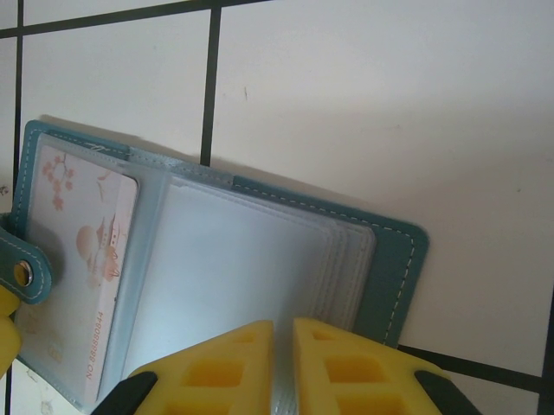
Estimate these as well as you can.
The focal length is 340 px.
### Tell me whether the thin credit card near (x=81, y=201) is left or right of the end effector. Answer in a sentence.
Horizontally, the thin credit card is offset from the gripper to the left.

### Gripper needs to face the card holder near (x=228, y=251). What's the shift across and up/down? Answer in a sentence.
The alignment correction needed for the card holder near (x=228, y=251) in the gripper frame is 16 millimeters to the left and 17 millimeters up.

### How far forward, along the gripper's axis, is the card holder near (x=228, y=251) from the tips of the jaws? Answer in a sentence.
In the pointing direction, the distance still to close between the jaws and the card holder near (x=228, y=251) is 17 millimeters.

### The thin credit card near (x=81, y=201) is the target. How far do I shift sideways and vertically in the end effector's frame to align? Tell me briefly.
You'd move 71 millimeters to the left and 22 millimeters up.

